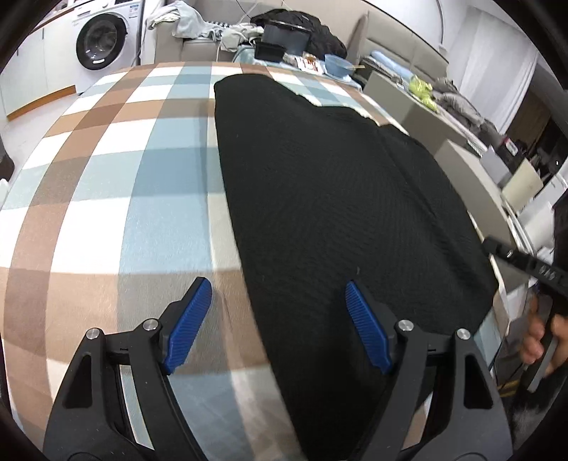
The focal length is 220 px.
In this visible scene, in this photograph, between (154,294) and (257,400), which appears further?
(154,294)

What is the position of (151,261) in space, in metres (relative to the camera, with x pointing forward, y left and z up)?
(0.135, 0.089, -0.025)

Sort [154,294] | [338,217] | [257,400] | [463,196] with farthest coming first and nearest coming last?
[463,196] → [338,217] → [154,294] → [257,400]

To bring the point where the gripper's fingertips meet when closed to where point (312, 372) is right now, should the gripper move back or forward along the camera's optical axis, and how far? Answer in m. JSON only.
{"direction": "back", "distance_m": 0.028}

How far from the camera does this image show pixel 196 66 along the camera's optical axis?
36.8 centimetres

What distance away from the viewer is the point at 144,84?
284 millimetres

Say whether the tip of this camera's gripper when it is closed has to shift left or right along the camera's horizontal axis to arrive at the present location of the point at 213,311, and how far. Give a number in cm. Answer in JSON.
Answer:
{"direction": "left", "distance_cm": 4.0}

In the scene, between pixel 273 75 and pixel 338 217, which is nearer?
pixel 338 217

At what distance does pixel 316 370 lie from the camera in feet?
0.34

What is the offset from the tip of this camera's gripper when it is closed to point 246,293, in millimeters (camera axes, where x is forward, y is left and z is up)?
(11, 20, -11)

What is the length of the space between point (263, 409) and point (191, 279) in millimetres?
98

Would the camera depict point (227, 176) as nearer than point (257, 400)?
No

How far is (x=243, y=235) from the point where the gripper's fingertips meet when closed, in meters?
0.04

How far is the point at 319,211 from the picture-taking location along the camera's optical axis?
153 mm

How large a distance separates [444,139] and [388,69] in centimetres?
234.4

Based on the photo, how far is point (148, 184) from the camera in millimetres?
171

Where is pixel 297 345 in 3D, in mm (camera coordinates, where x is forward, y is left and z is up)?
(111, -12, -68)

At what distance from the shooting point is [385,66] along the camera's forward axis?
215.3 cm

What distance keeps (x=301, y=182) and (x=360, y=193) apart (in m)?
0.05

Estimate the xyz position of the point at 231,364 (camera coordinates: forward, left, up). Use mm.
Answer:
(111, 27, -84)

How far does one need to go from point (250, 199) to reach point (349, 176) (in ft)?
0.30

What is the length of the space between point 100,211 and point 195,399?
0.529 ft

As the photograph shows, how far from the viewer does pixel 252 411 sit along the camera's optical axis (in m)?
0.10

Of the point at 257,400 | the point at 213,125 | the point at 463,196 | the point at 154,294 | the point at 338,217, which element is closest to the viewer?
the point at 257,400

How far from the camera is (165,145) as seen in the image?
20.3cm

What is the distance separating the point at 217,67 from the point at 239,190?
0.40 metres

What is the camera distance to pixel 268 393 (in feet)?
0.34
